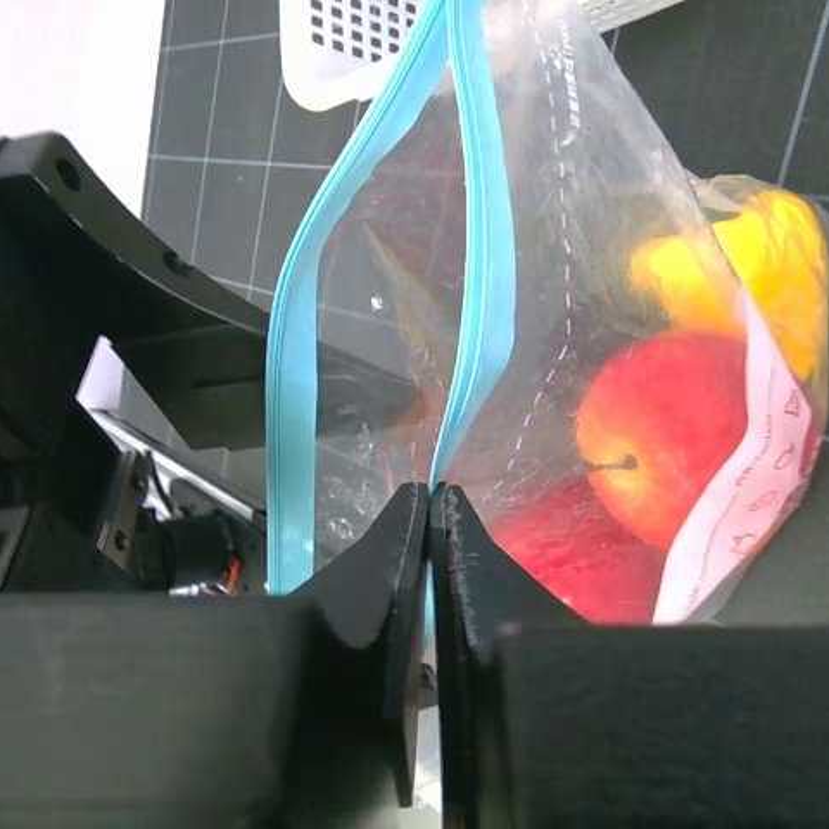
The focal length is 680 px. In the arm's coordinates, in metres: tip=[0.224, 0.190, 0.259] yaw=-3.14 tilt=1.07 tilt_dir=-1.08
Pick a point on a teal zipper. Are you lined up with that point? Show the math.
Teal zipper: pixel (291, 353)
Spot straight below the gripper: (758, 458)
Gap right in the image ≈ -0.041 m
Gap up in the image ≈ 0.034 m
Image right, in the arm's axes = (cos(yaw), sin(yaw)) = (cos(-3.14), sin(-3.14)) = (-1.000, -0.002)
Image up, in the arm's axes = (-sin(yaw), cos(yaw)) = (0.002, -1.000)
Move = gap right * image right + gap up * image up = -0.041 * (-1.000, -0.002) + 0.034 * (0.002, -1.000) = (0.041, -0.034) m
New position = tip + move = (0.224, 0.190) + (0.041, -0.034) = (0.265, 0.156) m
Length of the move = sqrt(0.041^2 + (-0.034)^2) = 0.053 m
Lined up (within 0.02 m)? 0.053 >= 0.02, so no
